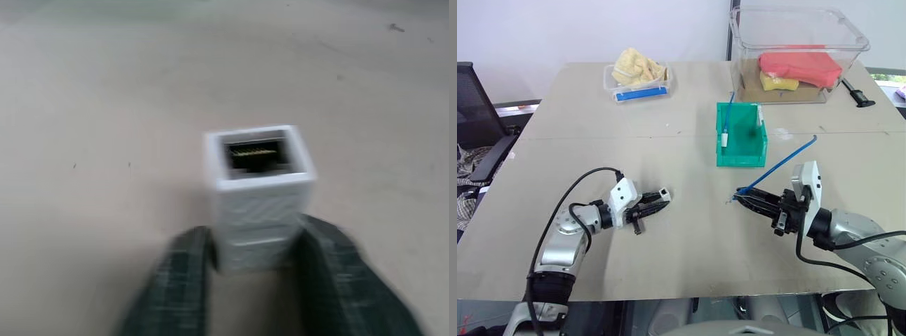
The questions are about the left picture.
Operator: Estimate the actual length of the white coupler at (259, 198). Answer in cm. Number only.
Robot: 4
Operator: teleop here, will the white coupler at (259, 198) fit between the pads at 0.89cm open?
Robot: No
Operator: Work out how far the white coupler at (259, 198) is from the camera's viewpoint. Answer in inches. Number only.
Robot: 3
